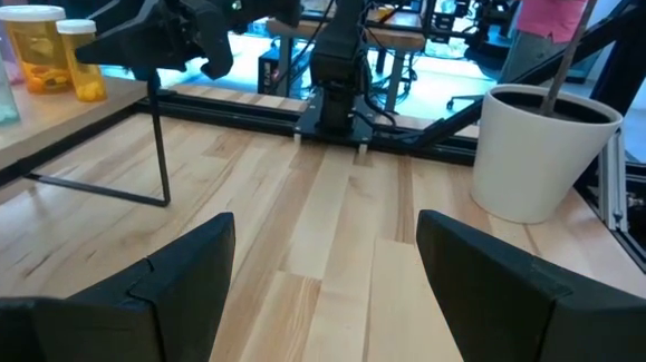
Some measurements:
If this photo were mirrored horizontally, on which side of the gripper would the white cap seen at (12, 12) appear, left or right?
[1] right
[2] left
1
Would the NumPy slice img[:, :img.shape[1] // 2] include the white cap seen at (12, 12)?
[1] no
[2] yes
2
